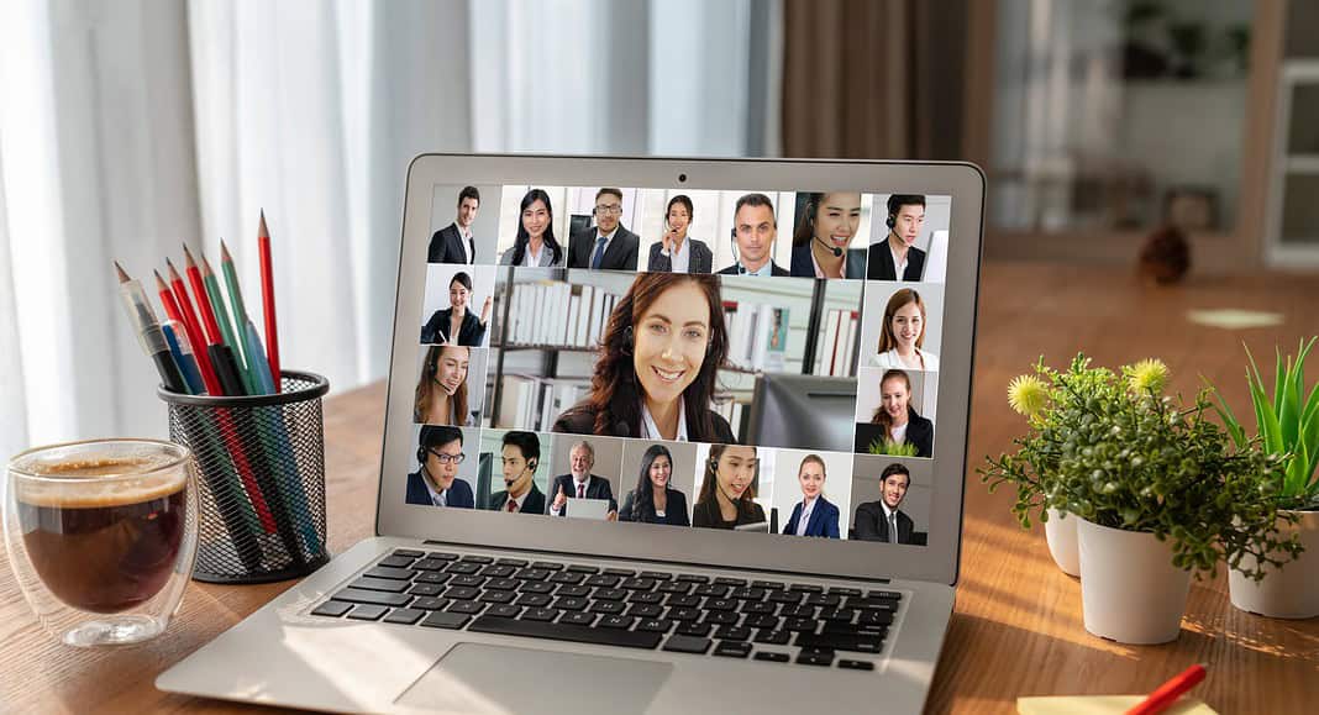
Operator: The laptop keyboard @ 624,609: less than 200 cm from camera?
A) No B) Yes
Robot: B)
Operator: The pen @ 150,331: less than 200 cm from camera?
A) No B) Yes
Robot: B)
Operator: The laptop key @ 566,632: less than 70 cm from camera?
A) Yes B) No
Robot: B)
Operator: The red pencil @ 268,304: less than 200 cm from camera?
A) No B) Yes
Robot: B)
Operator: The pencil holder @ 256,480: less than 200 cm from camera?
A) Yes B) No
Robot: A)
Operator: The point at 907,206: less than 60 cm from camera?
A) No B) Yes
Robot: A)
